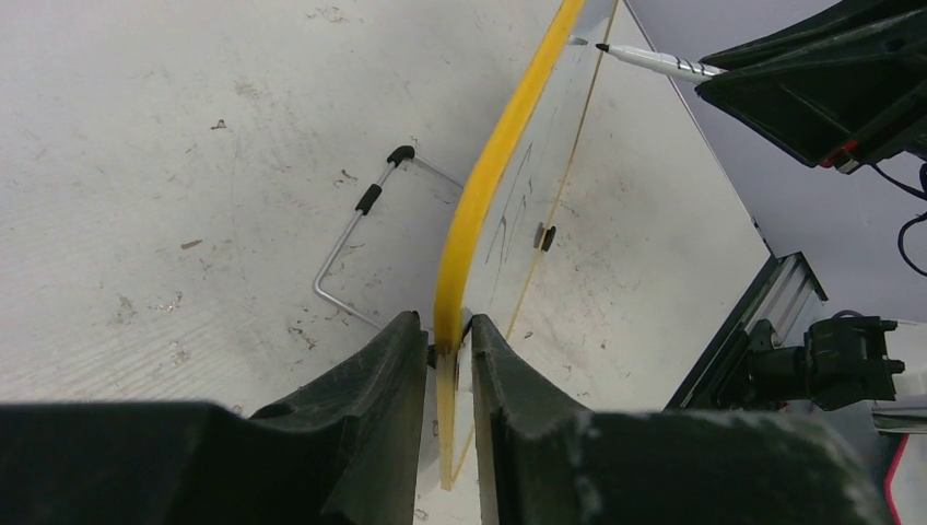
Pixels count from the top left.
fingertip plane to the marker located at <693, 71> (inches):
6.3
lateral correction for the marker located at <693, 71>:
right
